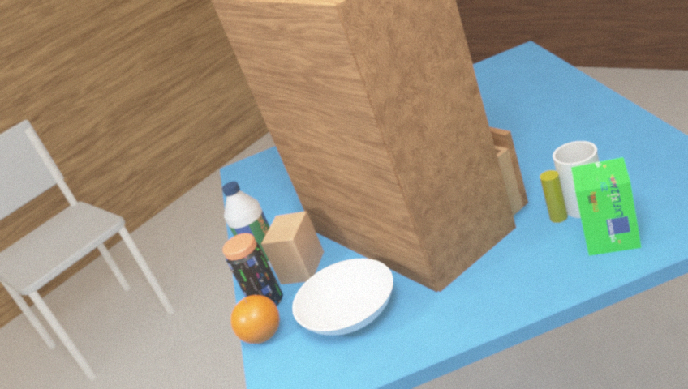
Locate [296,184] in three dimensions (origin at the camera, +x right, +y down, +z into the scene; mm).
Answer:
(-88, -19, 1342)

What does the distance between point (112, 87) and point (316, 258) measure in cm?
247.0

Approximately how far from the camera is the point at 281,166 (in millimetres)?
1699

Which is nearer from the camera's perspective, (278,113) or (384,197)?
(384,197)

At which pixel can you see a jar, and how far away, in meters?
(251, 268), 1.193 meters

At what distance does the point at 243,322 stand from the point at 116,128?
2589 mm

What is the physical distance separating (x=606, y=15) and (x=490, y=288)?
8.307 ft

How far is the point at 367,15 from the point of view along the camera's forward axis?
93.1 cm

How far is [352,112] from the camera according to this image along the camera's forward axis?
1.02 meters

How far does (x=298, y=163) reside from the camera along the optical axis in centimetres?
128.0

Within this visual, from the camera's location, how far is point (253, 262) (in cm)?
119.1

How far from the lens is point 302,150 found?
4.050 feet

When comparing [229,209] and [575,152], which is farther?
[229,209]

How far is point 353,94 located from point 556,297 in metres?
0.41

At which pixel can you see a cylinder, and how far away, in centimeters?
[553, 196], 115.4 centimeters

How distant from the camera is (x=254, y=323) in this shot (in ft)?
3.73

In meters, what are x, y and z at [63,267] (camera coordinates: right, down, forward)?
(-0.987, 0.259, 2.560)

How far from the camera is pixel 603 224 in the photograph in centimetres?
105.4

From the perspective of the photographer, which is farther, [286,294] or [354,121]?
[286,294]
